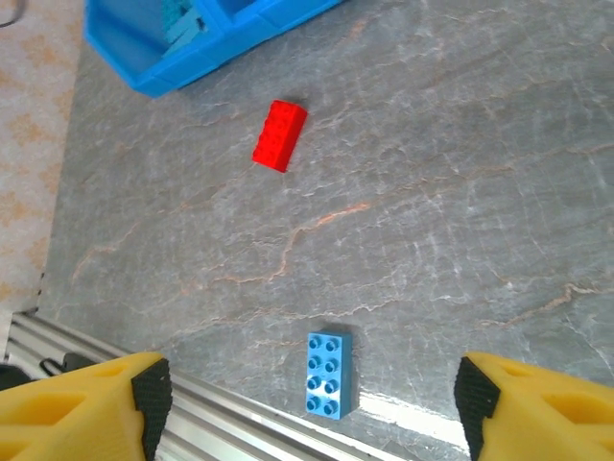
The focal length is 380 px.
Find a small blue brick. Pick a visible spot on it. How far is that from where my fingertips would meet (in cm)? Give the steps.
Where the fingertips would meet: at (312, 368), depth ≈ 9.3 cm
Small blue brick: at (329, 350), depth ≈ 29.9 cm
Forward = object depth - fingertip depth = 29.9 - 9.3 = 20.6 cm
Right of the fingertips ≈ 1.4 cm
Down from the fingertips ≈ 6.3 cm
Total distance = √(forward² + right² + down²) = √(20.6² + 1.4² + 6.3²) = 21.6 cm
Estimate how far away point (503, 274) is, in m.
0.258
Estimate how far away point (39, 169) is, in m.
0.678
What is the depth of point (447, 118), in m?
0.291
